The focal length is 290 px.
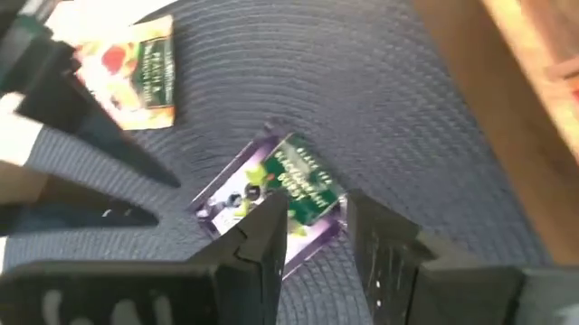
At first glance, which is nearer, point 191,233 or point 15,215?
point 15,215

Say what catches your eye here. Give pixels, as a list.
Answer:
- purple packet (270,187)

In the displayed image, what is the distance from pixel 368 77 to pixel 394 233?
9.4 centimetres

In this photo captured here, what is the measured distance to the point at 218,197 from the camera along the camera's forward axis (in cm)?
16.4

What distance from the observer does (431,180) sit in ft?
0.44

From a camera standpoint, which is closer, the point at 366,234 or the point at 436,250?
the point at 436,250

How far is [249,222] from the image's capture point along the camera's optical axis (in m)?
0.08

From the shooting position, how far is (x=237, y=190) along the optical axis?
160 mm

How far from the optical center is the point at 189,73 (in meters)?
0.17

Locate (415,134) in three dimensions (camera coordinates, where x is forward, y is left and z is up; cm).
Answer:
(13.6, -5.9, 1.3)

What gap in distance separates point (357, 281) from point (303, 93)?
98mm

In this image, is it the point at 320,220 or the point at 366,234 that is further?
the point at 320,220

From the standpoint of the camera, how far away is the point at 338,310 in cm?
14.2

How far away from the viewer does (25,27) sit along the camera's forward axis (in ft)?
0.31

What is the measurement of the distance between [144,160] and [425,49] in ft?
0.46

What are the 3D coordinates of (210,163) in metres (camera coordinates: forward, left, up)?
(0.168, 0.045, -0.001)

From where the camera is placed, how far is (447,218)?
0.427 feet
